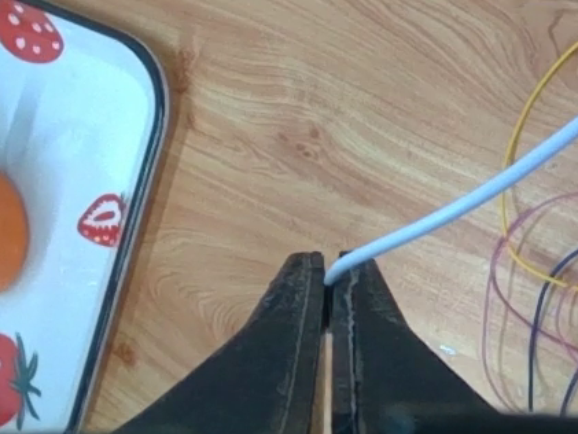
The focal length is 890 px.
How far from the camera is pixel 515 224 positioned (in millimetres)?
397

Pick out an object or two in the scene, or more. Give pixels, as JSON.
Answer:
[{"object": "white cable", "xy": [573, 131]}]

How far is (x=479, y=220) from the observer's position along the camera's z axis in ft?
1.339

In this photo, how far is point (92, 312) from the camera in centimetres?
52.8

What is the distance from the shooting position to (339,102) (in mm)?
443

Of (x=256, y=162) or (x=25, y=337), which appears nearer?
(x=256, y=162)

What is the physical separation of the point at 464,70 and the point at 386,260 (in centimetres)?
9.9

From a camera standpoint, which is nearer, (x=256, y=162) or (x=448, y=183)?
(x=448, y=183)

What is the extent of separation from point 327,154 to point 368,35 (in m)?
0.063

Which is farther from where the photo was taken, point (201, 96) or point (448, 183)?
point (201, 96)

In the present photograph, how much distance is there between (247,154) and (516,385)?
0.594ft

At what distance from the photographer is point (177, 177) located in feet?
1.636

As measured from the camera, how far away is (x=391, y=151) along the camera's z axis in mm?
430

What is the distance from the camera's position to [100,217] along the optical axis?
0.524m

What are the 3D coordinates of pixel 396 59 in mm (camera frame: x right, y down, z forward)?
(53, -77, 426)

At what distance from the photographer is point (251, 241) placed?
47.5 cm

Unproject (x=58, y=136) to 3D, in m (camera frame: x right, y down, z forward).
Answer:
(-0.138, -0.049, 0.539)

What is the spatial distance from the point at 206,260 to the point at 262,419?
413mm
